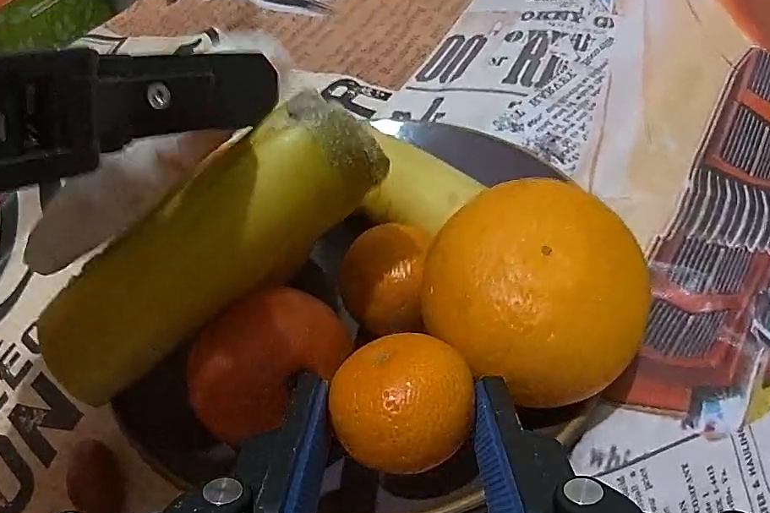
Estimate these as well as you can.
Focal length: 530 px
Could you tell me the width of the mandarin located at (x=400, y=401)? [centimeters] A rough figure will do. 3 centimeters, roughly.
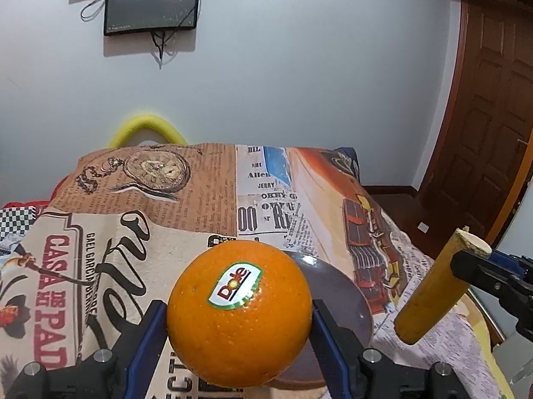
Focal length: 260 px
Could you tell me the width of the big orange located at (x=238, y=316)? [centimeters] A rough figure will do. 6 centimeters, roughly.
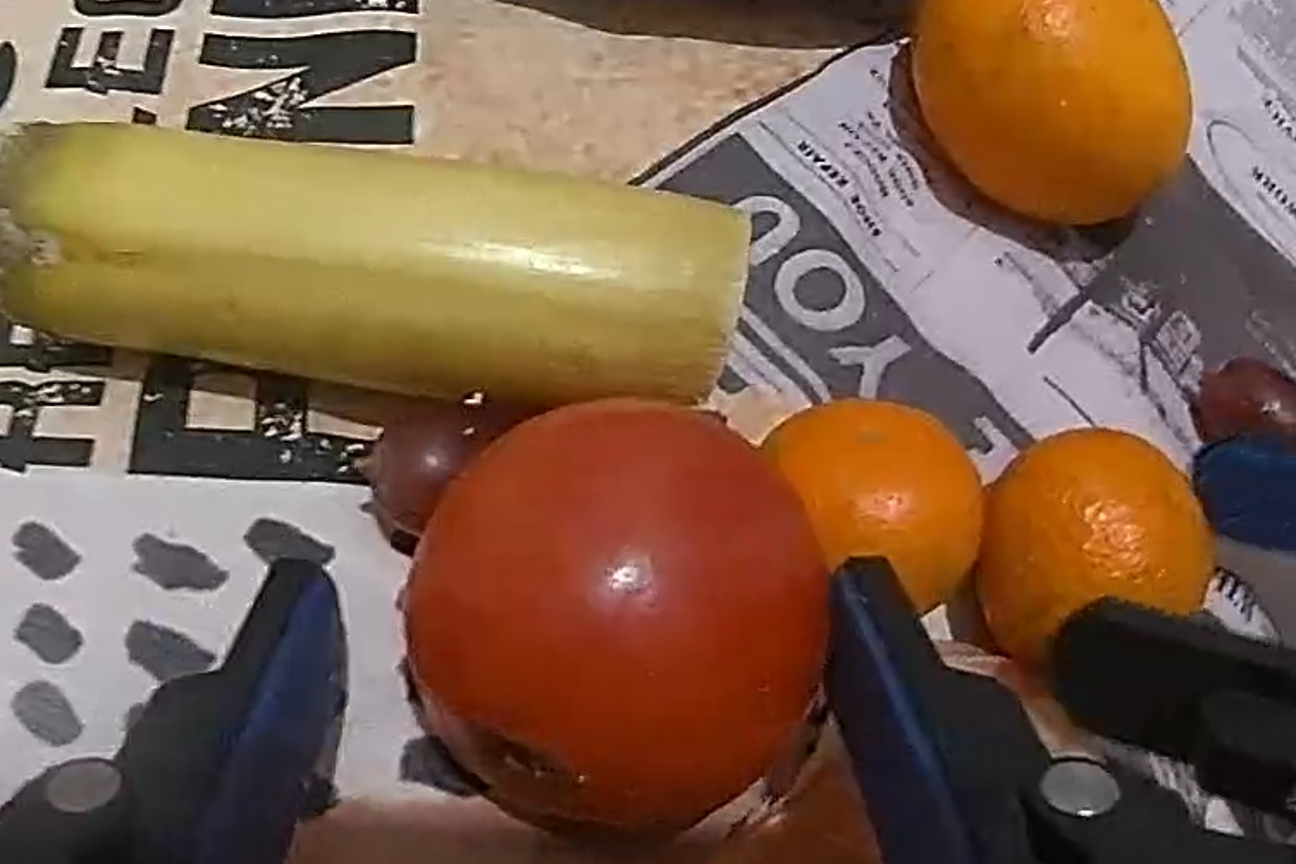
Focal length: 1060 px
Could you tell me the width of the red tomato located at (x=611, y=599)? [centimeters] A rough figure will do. 4 centimeters, roughly.
